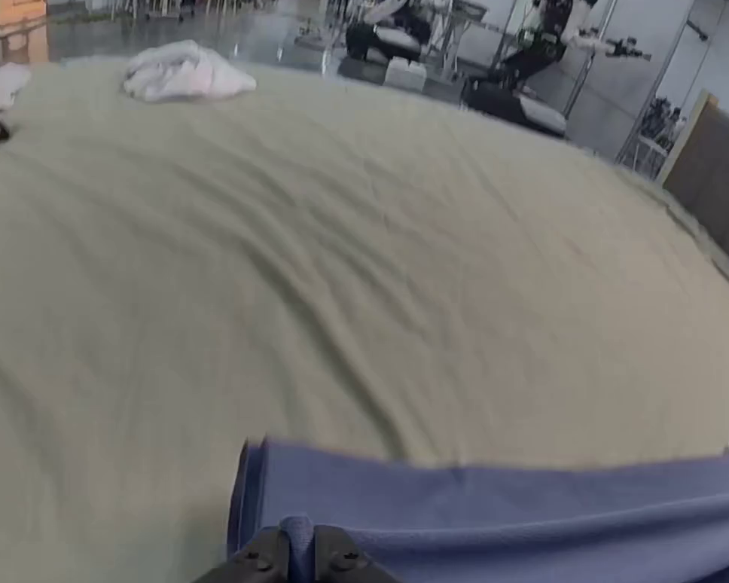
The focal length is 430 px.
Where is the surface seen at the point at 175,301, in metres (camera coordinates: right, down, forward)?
(-0.136, 0.005, 0.288)

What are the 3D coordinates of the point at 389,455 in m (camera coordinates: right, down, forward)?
(0.017, 0.097, 0.241)

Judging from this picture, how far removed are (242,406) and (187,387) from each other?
1.44 inches

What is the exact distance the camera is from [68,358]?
0.226m

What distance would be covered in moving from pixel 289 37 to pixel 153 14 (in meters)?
1.976

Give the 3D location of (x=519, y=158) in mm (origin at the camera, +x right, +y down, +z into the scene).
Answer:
(310, -269, 803)

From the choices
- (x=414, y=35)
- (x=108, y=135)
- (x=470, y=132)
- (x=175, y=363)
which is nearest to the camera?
(x=175, y=363)

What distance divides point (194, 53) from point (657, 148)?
3.585 m

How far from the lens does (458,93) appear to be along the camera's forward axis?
11.277 feet

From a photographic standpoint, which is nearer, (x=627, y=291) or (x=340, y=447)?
(x=340, y=447)

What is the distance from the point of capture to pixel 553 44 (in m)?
2.293

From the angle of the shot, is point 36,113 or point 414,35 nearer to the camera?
point 36,113

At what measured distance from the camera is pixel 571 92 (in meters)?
3.212

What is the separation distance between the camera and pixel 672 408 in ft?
1.198

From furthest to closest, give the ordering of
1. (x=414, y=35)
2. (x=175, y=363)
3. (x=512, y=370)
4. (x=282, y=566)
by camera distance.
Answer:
(x=414, y=35)
(x=512, y=370)
(x=175, y=363)
(x=282, y=566)

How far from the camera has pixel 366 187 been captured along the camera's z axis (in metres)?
0.503

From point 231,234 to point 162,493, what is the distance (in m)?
0.237

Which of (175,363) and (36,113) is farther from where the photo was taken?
(36,113)

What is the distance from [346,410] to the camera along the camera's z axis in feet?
0.846

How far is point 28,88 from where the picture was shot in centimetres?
61.2

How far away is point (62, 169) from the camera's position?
1.288ft

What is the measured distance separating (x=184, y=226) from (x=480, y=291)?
27.9 centimetres

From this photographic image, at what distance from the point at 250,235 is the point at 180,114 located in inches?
13.56
